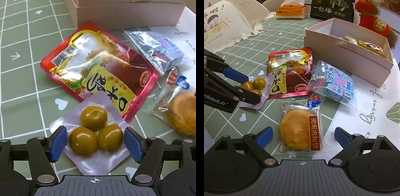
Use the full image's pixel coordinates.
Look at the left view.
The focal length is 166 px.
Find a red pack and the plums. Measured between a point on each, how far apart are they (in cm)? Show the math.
Red pack: at (100, 68), depth ~ 19.0 cm
Plums: at (95, 129), depth ~ 15.7 cm
Offset across the image ~ 6.3 cm
Depth offset = 19.0 - 15.7 = 3.3 cm
Distance = sqrt(offset across the image**2 + depth offset**2) = sqrt(6.3**2 + 3.3**2) = 7.1 cm
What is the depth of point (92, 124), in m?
0.155
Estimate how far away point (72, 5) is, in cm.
22.4
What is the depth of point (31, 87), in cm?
19.5
